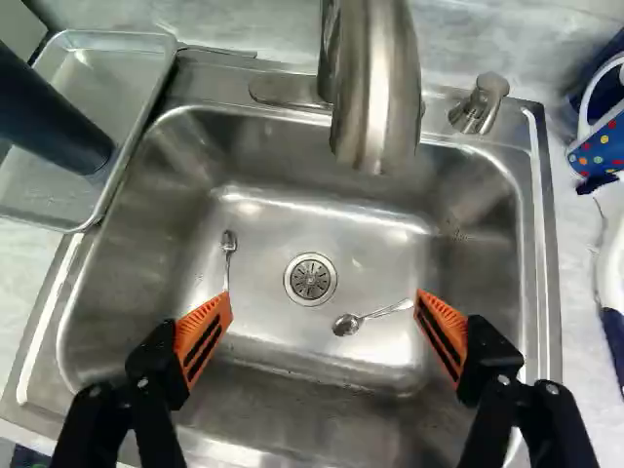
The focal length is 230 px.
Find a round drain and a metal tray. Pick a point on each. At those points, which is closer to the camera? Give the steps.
Round drain: pixel (310, 278), depth ≈ 50.0 cm
Metal tray: pixel (109, 72), depth ≈ 36.6 cm
Compare the depths: 36.6 < 50.0
Answer: metal tray
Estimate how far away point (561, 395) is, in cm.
9.4
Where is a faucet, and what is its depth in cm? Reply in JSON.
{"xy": [367, 78], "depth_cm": 11.4}
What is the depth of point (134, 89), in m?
0.35
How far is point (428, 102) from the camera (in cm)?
34.4
